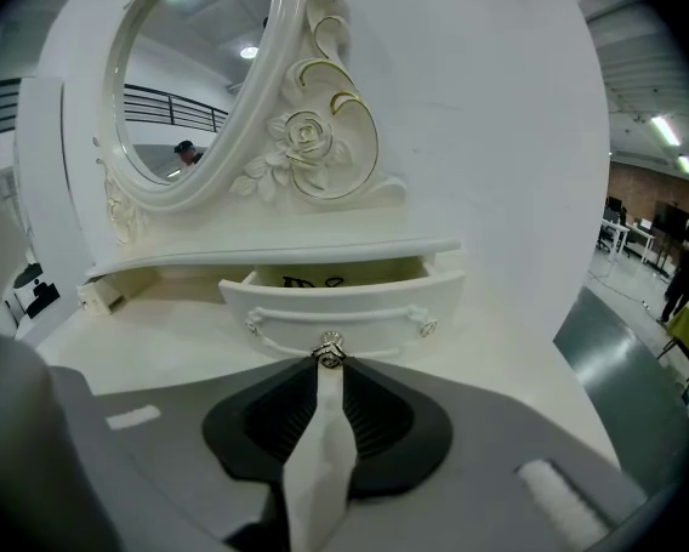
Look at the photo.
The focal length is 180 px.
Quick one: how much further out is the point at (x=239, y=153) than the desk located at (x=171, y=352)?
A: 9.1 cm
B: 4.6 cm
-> B
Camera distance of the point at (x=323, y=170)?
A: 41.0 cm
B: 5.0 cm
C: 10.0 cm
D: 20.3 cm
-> D
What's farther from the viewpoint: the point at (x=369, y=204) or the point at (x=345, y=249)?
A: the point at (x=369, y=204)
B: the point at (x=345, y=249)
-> A
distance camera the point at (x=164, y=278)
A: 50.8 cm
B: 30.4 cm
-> B
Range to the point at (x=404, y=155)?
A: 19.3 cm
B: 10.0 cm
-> A
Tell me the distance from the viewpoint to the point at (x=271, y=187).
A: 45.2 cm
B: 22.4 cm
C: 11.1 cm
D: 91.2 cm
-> B
